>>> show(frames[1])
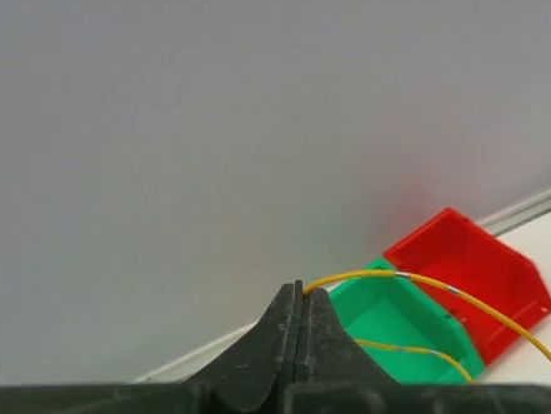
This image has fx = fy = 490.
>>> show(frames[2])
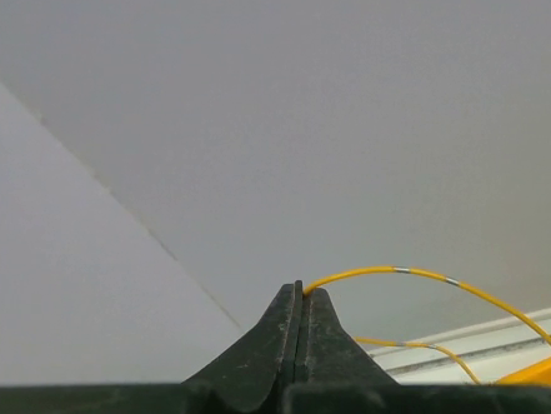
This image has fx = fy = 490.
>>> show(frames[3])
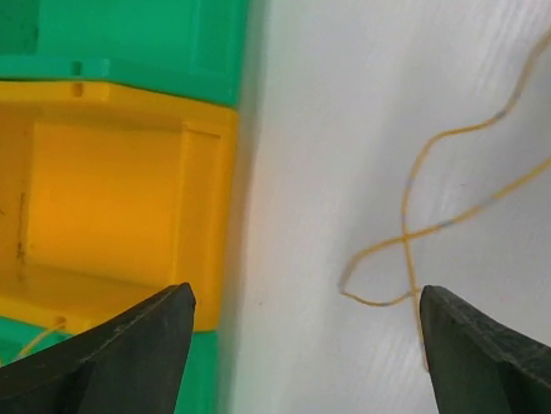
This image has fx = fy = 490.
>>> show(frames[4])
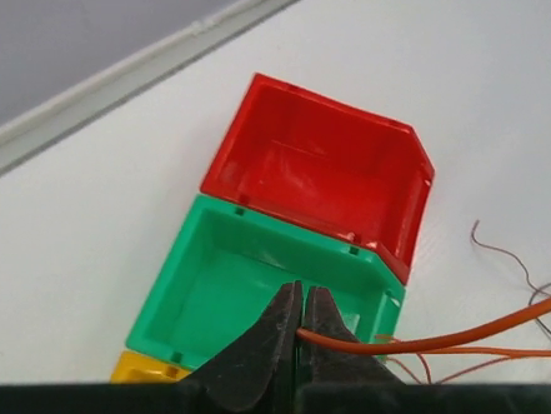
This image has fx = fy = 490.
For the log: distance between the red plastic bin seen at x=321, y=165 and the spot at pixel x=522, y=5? From the red plastic bin seen at x=321, y=165 to the spot at pixel x=522, y=5 it is 14.1 in.
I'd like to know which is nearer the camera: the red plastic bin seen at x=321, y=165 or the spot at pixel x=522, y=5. Of the red plastic bin seen at x=321, y=165 and the spot at pixel x=522, y=5, the one in front from the camera's view is the red plastic bin seen at x=321, y=165.
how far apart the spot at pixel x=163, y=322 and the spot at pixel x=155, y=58 A straight line from the spot at pixel x=163, y=322 to the spot at pixel x=155, y=58 would be 11.5 in long.
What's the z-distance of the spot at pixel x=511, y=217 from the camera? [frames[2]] From the lens, the spot at pixel x=511, y=217 is about 16.6 in away.
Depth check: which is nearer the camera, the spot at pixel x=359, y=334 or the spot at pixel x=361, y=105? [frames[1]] Between the spot at pixel x=359, y=334 and the spot at pixel x=361, y=105, the one that comes first in depth is the spot at pixel x=361, y=105.
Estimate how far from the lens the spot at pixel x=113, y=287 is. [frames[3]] Seen from the camera, the spot at pixel x=113, y=287 lies at a depth of 11.8 in.
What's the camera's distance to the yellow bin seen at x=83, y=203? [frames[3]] The range from the camera to the yellow bin seen at x=83, y=203 is 13.2 in.
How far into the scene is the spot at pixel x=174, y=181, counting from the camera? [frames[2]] The spot at pixel x=174, y=181 lies at roughly 14.9 in from the camera.
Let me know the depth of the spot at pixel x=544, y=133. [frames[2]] The camera sees the spot at pixel x=544, y=133 at a depth of 13.8 in.
